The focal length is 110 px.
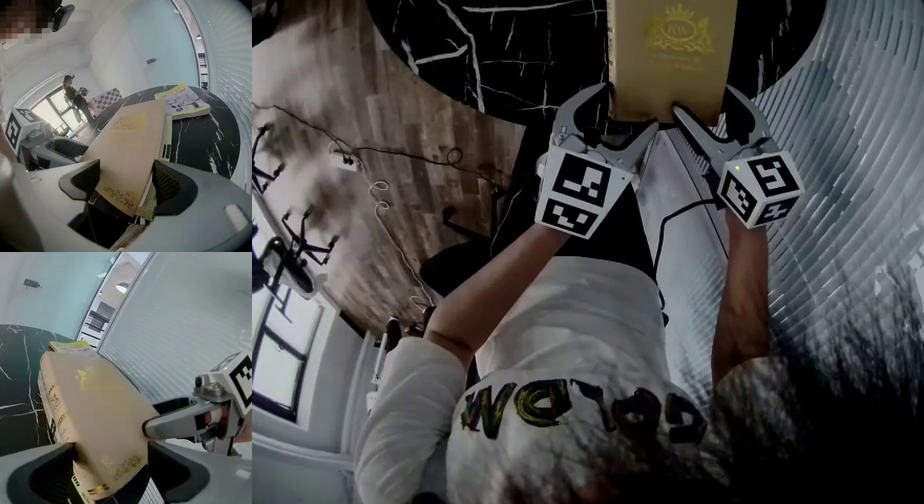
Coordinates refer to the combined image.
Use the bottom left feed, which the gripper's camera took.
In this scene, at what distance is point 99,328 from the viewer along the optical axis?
198.1 centimetres

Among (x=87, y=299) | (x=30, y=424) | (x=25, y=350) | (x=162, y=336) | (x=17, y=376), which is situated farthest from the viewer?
(x=87, y=299)

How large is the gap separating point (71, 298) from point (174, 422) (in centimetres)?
172.3

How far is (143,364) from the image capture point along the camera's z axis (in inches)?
21.30

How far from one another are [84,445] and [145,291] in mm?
813

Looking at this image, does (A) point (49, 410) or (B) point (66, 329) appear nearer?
(A) point (49, 410)

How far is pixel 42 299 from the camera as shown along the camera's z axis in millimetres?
989

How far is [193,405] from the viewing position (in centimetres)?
13.3

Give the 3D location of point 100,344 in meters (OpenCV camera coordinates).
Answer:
(-0.200, -0.266, 0.838)

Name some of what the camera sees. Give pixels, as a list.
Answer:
- book (90,411)

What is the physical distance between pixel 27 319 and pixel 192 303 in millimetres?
1700

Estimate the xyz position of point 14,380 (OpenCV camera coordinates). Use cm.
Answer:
(-23.5, -0.1, 16.5)

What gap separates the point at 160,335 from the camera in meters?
0.496

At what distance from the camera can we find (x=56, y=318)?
4.009ft

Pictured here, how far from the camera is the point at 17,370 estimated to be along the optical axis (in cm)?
18.8

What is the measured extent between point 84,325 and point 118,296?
119.2 centimetres

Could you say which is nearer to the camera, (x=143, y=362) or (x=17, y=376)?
(x=17, y=376)

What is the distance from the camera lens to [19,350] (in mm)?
248
